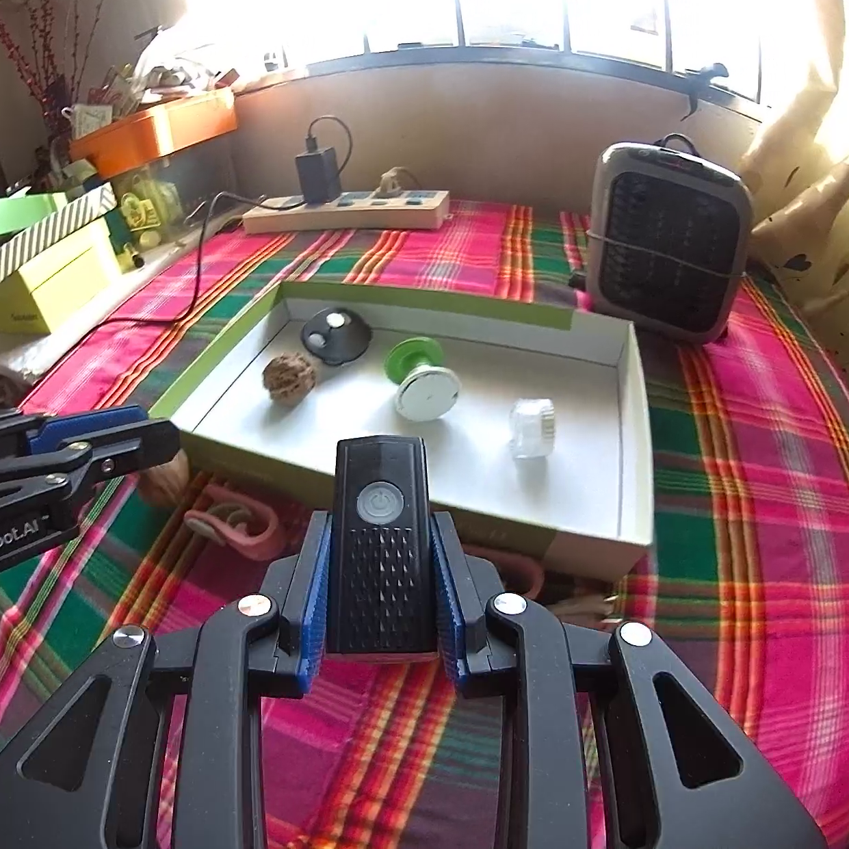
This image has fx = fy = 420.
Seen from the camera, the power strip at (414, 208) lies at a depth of 40.9cm.
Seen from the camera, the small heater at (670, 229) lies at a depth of 20.0cm.
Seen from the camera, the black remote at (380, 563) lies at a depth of 10.2cm.
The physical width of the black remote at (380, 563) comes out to 2.5cm.
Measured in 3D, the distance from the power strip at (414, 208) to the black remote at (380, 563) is 40.4cm.
